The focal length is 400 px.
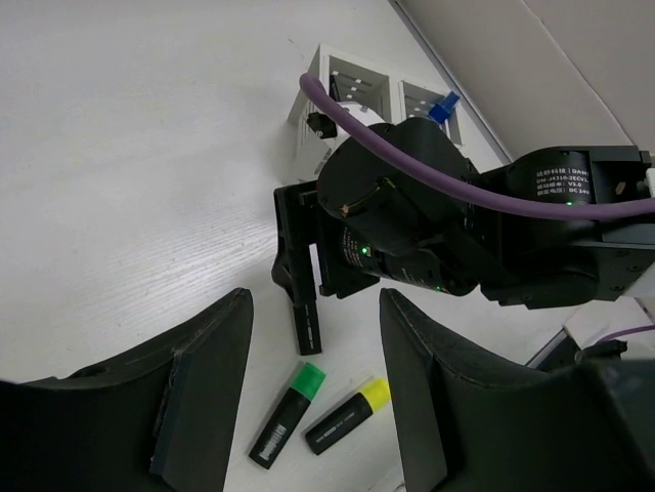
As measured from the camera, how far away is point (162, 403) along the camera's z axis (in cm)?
7.1

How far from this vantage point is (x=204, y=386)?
9.3cm

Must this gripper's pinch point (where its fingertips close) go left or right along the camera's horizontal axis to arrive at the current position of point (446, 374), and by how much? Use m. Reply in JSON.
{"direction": "right", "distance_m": 0.026}

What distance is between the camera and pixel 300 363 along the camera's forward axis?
0.42 meters

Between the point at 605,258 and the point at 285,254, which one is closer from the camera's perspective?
the point at 605,258

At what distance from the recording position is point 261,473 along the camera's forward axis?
372 millimetres

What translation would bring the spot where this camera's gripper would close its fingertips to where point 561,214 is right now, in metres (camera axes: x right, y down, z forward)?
(0.109, -0.033, 0.028)

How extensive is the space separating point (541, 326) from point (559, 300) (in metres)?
0.42

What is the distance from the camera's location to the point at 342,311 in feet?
1.53

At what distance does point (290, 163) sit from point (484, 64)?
455mm

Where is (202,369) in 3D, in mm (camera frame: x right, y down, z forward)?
(-29, 27, 92)

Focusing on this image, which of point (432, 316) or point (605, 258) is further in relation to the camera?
point (432, 316)

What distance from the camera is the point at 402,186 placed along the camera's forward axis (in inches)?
7.64

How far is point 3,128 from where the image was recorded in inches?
15.77

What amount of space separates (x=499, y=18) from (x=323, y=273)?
0.62m

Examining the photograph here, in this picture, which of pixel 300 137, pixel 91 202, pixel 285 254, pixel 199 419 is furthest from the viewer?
pixel 300 137

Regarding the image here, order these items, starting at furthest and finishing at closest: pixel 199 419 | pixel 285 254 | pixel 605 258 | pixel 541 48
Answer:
1. pixel 541 48
2. pixel 285 254
3. pixel 605 258
4. pixel 199 419

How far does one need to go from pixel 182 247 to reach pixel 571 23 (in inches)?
25.58

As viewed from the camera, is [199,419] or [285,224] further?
[285,224]

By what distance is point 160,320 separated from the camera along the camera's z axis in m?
0.39

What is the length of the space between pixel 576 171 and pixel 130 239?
0.39 meters

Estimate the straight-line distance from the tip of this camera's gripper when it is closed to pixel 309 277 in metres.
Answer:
0.18

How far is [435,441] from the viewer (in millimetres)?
72

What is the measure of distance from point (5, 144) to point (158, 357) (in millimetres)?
445

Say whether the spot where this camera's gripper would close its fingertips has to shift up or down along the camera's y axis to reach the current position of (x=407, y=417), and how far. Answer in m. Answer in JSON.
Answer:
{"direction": "down", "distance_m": 0.024}

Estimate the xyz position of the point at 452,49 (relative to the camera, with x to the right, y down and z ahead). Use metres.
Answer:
(0.235, -0.387, 0.763)

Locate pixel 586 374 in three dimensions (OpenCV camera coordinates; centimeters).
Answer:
(2.2, 1.1, 3.5)
